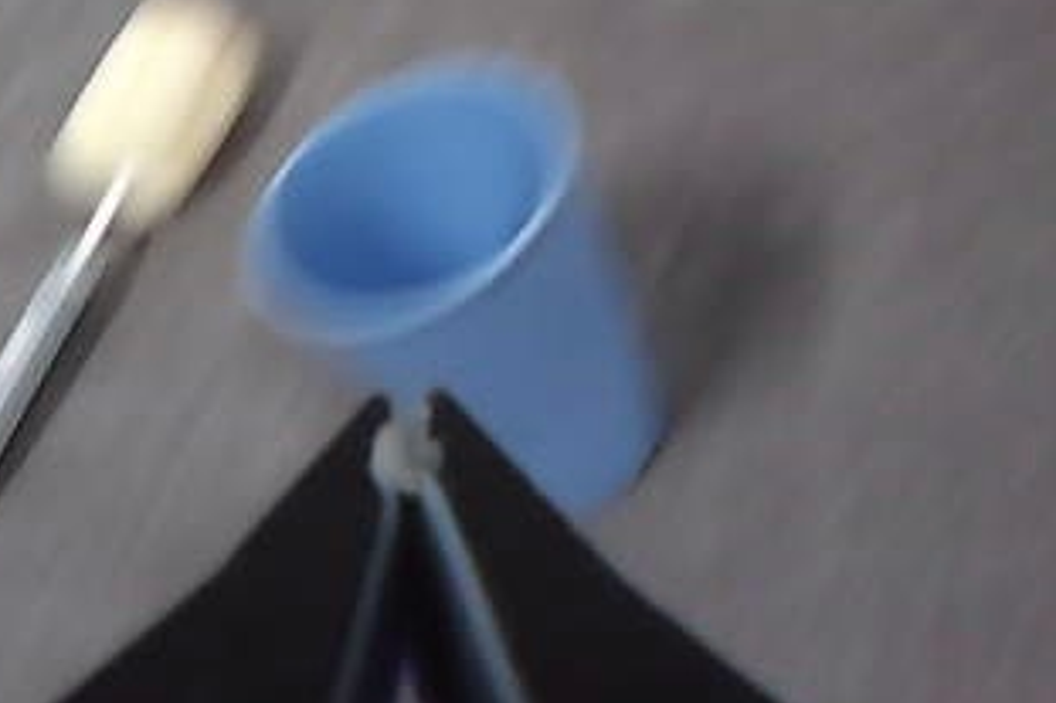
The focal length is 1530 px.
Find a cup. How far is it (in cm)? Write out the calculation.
Position in the image: (432, 246)
Edges: (298, 146), (641, 339)
Apparent size = √((641 - 298)² + (339 - 146)²) = 394 px
True size ≈ 10.0 cm
Depth = focal length · true size / apparent size = 1530 · 10.0 / 394 = 38.8 cm
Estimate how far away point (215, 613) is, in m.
0.09
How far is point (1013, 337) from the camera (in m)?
0.39
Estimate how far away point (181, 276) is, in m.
0.54
